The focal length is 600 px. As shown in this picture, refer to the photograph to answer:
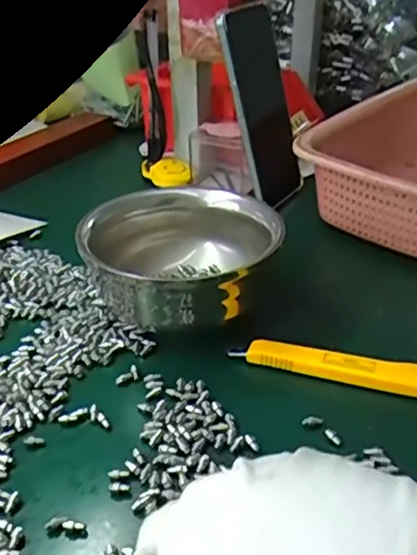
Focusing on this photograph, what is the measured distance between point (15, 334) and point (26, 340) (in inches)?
0.58

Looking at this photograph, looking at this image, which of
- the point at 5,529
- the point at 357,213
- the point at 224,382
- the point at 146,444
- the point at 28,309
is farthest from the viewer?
the point at 357,213

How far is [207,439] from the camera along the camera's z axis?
30.8 cm

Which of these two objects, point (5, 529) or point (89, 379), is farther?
point (89, 379)

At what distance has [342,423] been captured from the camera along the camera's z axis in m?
0.32

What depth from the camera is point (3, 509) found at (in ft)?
0.90

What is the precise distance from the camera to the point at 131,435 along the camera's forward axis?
12.35 inches

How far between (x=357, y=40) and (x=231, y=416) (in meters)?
0.62

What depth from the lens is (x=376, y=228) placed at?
46.5 centimetres

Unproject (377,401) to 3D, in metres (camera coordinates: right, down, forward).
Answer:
(0.095, 0.070, 0.331)

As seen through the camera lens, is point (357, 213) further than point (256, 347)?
Yes

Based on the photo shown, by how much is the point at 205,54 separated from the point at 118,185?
157 millimetres

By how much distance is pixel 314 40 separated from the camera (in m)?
0.79

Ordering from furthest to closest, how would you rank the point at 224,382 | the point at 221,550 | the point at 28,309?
the point at 28,309
the point at 224,382
the point at 221,550

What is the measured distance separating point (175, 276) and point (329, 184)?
150 millimetres

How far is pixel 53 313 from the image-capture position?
1.348 feet

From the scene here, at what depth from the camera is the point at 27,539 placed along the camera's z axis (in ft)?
0.87

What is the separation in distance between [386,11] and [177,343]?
0.62m

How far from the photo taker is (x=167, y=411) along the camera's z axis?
32.6 cm

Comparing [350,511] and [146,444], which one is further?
[146,444]

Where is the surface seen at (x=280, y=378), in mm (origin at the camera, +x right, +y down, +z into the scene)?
(43, 60, 352)

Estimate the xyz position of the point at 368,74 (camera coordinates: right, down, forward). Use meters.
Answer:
(0.209, -0.264, 0.795)

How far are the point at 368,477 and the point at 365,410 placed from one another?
0.444 feet
